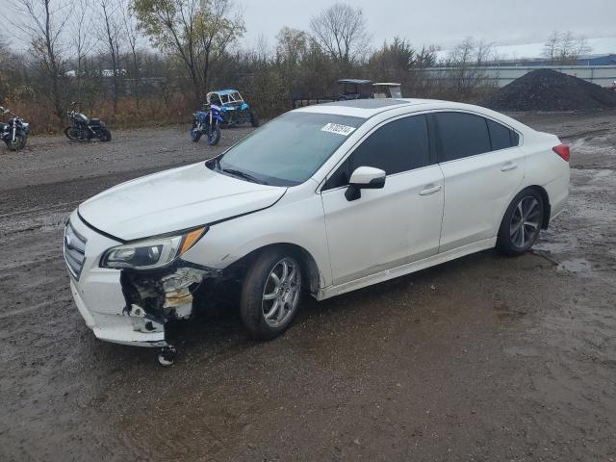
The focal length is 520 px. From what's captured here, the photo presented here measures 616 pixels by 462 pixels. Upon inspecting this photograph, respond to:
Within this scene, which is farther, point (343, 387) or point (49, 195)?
point (49, 195)

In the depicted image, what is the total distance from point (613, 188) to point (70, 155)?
12898 mm

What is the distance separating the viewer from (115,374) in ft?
11.4

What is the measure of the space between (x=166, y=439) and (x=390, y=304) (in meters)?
2.23

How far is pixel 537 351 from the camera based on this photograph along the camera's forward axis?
145 inches

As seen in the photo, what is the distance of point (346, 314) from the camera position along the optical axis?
4.30 metres

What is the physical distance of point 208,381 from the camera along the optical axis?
3389 mm

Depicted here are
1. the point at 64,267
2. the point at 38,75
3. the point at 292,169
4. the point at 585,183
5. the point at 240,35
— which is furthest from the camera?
the point at 240,35

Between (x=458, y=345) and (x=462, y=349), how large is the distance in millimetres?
70

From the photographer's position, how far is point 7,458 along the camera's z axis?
273 centimetres

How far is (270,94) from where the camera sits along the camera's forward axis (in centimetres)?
2802

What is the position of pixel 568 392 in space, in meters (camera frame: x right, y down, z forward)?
(1.60, 0.99, 3.22)

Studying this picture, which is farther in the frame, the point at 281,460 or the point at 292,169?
the point at 292,169

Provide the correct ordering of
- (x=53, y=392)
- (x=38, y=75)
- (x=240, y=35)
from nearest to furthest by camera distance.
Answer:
(x=53, y=392), (x=38, y=75), (x=240, y=35)

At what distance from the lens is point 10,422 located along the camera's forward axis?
119 inches

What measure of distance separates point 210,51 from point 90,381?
26.7 meters

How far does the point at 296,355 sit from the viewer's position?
3678mm

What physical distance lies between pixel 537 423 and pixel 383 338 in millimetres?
1247

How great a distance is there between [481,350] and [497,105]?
25808 mm

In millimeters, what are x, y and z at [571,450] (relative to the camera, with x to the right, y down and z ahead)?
(1376, 1150, 2736)

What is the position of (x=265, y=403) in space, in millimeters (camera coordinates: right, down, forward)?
(-259, 1046, 3168)

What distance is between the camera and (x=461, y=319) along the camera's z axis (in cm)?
418

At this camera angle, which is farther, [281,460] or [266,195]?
[266,195]
